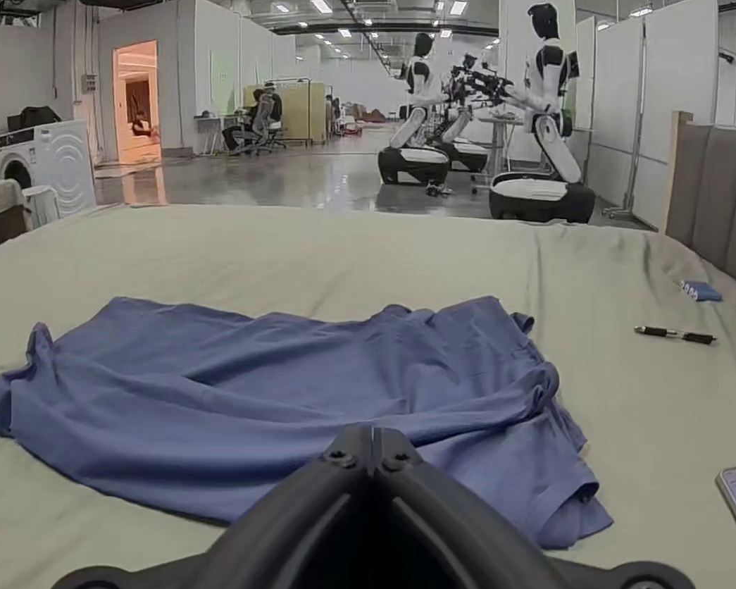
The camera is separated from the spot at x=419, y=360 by 44.9 cm.
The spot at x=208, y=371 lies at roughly 41.2 cm from the camera.
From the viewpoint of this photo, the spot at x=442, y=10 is 658.3 cm away.
